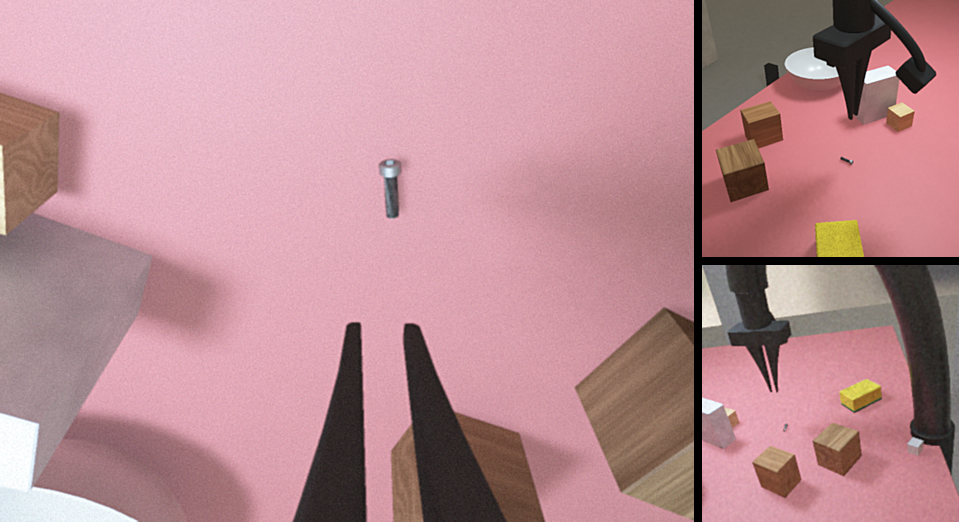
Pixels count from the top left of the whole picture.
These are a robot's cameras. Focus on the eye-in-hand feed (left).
Operator: In terms of distance from the camera, by what margin does the block at (493, 460) exceed the bolt at (390, 185)?
Robot: Just about 6.5cm.
Operator: Estimate depth: the point at (188, 317).
Robot: Estimated at 26.2cm.
Operator: How far back from the lens is the point at (102, 416)?
Robot: Estimated at 30.8cm.
Operator: Which is nearer in depth, the point at (523, 44) or the point at (121, 383)?
Robot: The point at (523, 44), by the look of it.
